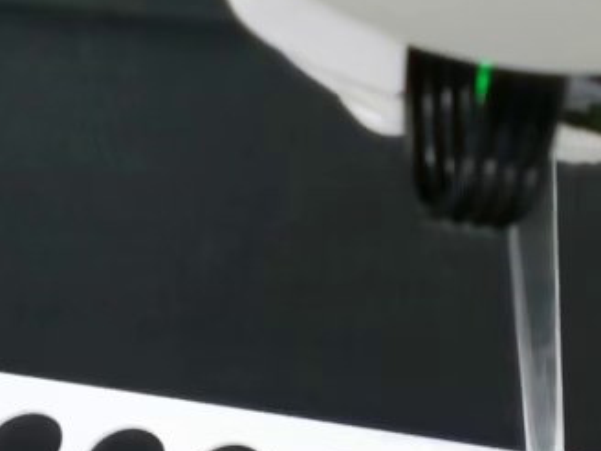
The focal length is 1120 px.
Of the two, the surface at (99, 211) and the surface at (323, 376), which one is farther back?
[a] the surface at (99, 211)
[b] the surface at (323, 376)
a
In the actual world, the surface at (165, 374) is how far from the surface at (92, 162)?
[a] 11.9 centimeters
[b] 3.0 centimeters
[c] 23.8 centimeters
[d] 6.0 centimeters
a
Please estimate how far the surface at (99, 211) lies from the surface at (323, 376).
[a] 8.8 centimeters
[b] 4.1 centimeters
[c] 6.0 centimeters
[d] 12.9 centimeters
d
